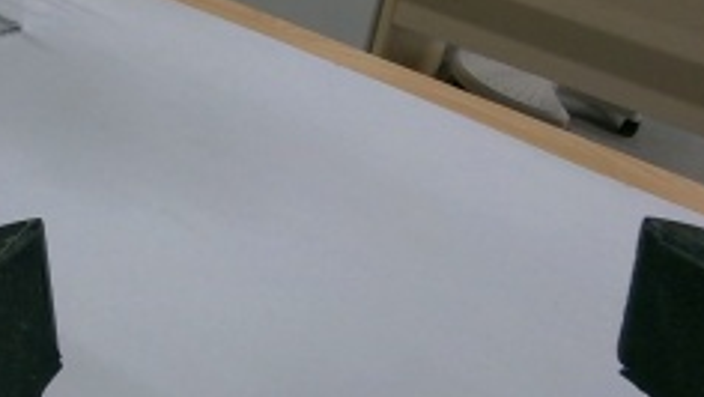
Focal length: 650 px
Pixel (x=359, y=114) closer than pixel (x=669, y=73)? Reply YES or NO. YES.
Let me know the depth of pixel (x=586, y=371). 255 mm.
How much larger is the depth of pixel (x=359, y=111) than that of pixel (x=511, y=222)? 69 mm.
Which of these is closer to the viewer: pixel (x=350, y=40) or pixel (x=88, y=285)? Pixel (x=88, y=285).
